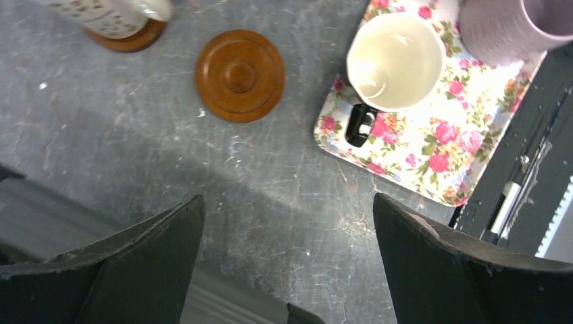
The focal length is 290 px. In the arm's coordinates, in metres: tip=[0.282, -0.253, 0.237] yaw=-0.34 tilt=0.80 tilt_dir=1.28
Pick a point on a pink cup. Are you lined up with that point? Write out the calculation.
Pink cup: at (510, 28)
Going straight down, the gripper lands at: (297, 163)
Offset right in the image ≈ 0.211 m
Offset up in the image ≈ 0.138 m
Image right, in the arm's axes = (cos(yaw), sin(yaw)) = (cos(-0.34), sin(-0.34)) = (0.943, -0.333)
Image up, in the arm's axes = (-sin(yaw), cos(yaw)) = (0.333, 0.943)
Move = offset right × image right + offset up × image up = 0.211 × (0.943, -0.333) + 0.138 × (0.333, 0.943) = (0.245, 0.060) m
Goal = tip + move = (0.282, -0.253) + (0.245, 0.060) = (0.527, -0.193) m
Length of the move = √(0.245² + 0.060²) = 0.252 m
Lined up (within 0.02 m)? 0.252 ≥ 0.02, so no
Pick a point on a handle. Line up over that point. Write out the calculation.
Handle: at (160, 13)
Going straight down, the gripper lands at: (297, 163)
Offset right in the image ≈ -0.133 m
Offset up in the image ≈ 0.156 m
Image right, in the arm's axes = (cos(yaw), sin(yaw)) = (cos(-0.34), sin(-0.34)) = (0.943, -0.333)
Image up, in the arm's axes = (-sin(yaw), cos(yaw)) = (0.333, 0.943)
Move = offset right × image right + offset up × image up = -0.133 × (0.943, -0.333) + 0.156 × (0.333, 0.943) = (-0.073, 0.191) m
Goal = tip + move = (0.282, -0.253) + (-0.073, 0.191) = (0.209, -0.062) m
Length of the move = √((-0.073)² + 0.191²) = 0.204 m
Lined up already (within 0.02 m)? 0.204 ≥ 0.02, so no
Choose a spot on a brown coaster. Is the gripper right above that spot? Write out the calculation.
Brown coaster: at (239, 71)
Going straight down, the gripper lands at: (297, 163)
Offset right in the image ≈ -0.070 m
Offset up in the image ≈ 0.114 m
Image right, in the arm's axes = (cos(yaw), sin(yaw)) = (cos(-0.34), sin(-0.34)) = (0.943, -0.333)
Image up, in the arm's axes = (-sin(yaw), cos(yaw)) = (0.333, 0.943)
Move = offset right × image right + offset up × image up = -0.070 × (0.943, -0.333) + 0.114 × (0.333, 0.943) = (-0.028, 0.131) m
Goal = tip + move = (0.282, -0.253) + (-0.028, 0.131) = (0.254, -0.122) m
Length of the move = √((-0.028)² + 0.131²) = 0.134 m
Lined up (within 0.02 m)? 0.134 ≥ 0.02, so no
